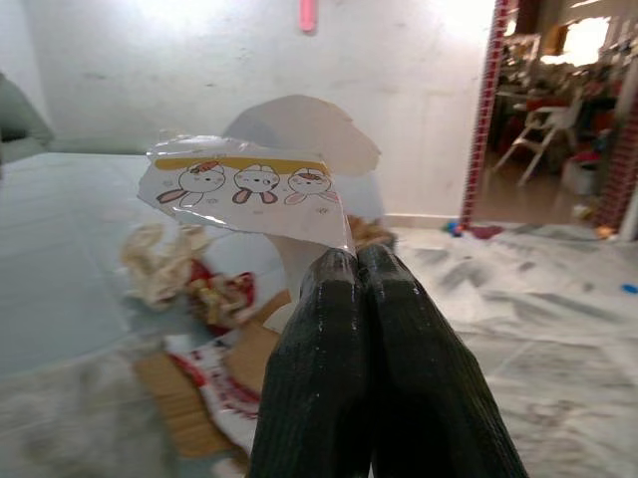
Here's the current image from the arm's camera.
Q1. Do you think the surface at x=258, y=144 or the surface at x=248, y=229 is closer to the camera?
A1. the surface at x=248, y=229

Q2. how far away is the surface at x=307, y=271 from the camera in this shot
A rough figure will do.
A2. 9 centimetres

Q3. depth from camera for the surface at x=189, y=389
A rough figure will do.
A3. 24 centimetres

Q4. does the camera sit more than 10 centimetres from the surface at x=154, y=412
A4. yes

